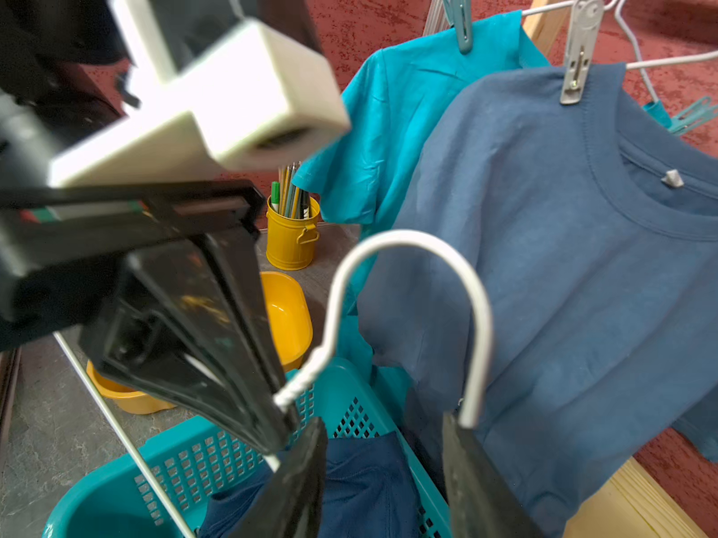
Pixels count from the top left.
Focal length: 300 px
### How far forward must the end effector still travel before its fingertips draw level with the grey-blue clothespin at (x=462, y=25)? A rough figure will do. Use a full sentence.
Along where the gripper points, the separation between its tips and the grey-blue clothespin at (x=462, y=25) is 0.26 meters.

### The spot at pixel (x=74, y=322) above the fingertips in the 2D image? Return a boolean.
True.

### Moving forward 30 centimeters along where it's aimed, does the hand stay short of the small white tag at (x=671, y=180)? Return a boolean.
false

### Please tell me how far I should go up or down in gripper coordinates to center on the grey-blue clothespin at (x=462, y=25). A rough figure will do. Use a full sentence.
The up/down offset of the grey-blue clothespin at (x=462, y=25) from the tool axis, in the gripper's frame, is 0.14 meters up.

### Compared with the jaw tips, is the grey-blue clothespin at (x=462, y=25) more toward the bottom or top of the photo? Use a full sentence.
The grey-blue clothespin at (x=462, y=25) is nearer the top of the photo than the jaw tips.

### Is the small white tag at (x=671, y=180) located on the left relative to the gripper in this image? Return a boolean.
false

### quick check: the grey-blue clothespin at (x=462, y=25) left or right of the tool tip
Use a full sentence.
In this image, the grey-blue clothespin at (x=462, y=25) sits on the gripper's right.

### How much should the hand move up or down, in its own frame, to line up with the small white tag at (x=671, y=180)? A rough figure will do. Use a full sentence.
The up/down move of the end effector in its own frame that lines it up with the small white tag at (x=671, y=180) is 0.04 meters up.

